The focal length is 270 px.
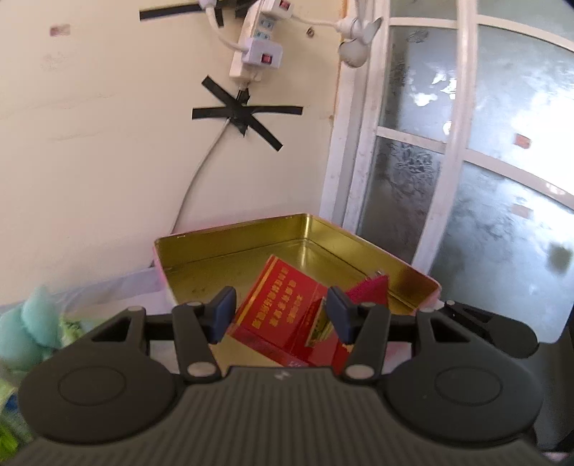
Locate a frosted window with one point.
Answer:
(466, 179)

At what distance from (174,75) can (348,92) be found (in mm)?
368

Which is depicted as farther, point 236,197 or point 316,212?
point 316,212

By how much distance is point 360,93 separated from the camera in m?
0.517

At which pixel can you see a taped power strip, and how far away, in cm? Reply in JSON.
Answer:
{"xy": [255, 50], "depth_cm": 31.6}

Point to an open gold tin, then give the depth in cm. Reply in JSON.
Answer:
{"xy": [230, 229], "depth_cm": 43.9}

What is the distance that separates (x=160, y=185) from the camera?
1.244 feet

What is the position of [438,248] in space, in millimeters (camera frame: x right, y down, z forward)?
(309, 33, 456)

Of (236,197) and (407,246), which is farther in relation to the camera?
(407,246)

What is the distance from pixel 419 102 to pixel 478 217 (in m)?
0.255

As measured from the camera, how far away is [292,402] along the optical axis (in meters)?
0.051

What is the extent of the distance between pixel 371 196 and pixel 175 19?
21.07 inches

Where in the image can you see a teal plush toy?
[32, 319]

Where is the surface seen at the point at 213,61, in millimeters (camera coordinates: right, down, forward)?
(-105, -265, 347)

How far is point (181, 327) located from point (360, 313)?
0.220 ft

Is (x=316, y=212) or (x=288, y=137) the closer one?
(x=288, y=137)

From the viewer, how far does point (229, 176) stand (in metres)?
0.454

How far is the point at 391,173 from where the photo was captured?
540 millimetres

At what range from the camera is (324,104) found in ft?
1.743

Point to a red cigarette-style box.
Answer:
(283, 305)

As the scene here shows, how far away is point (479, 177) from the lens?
1.203ft

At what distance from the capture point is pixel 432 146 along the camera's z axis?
1.472 ft
